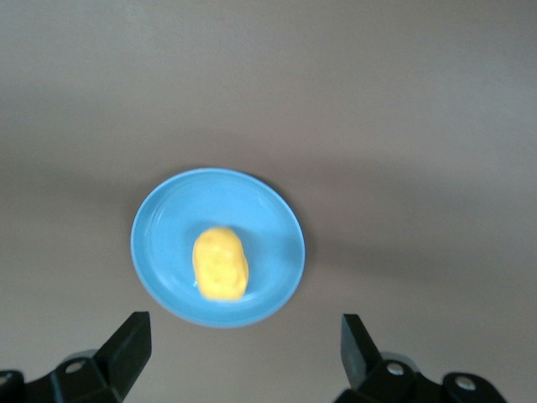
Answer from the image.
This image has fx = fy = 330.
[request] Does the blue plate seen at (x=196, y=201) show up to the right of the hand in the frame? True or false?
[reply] false
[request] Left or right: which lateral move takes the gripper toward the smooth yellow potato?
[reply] left
